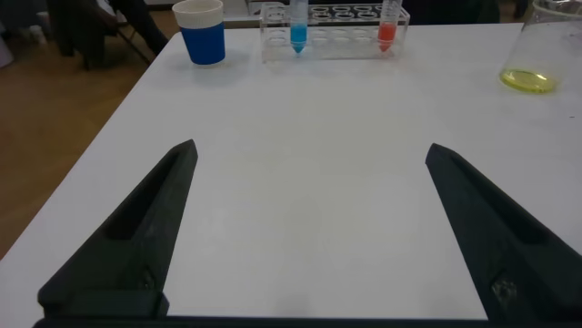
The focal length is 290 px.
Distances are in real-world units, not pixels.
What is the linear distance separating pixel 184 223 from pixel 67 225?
109 millimetres

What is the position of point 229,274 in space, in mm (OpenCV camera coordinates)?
(-45, 89, 234)

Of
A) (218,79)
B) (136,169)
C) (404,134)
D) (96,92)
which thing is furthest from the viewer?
(96,92)

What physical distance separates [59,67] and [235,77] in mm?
2383

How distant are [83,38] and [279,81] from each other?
2.111 meters

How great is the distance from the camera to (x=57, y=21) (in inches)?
74.36

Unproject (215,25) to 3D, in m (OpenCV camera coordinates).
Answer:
(-0.108, -0.211, 0.449)

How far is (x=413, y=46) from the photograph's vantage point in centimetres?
54.5

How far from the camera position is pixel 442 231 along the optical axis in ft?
0.842

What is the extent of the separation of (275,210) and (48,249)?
200mm

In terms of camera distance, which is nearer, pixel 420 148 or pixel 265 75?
pixel 420 148

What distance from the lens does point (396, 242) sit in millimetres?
250

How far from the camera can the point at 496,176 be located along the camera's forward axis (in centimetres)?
30.4

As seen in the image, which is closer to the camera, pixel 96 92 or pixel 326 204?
pixel 326 204

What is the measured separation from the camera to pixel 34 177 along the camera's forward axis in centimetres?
133.6

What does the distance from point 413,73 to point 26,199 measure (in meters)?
1.543

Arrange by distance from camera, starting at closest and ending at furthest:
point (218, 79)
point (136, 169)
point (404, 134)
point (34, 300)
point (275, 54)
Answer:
point (34, 300) < point (136, 169) < point (404, 134) < point (218, 79) < point (275, 54)

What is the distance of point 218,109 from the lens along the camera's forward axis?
402mm

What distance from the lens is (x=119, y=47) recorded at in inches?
94.28

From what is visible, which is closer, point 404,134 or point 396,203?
point 396,203

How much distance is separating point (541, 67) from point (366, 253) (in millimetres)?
373

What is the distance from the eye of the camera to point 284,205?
11.11 inches

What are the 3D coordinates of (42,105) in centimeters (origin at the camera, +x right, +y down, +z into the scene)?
(-149.6, -35.3, 178.3)
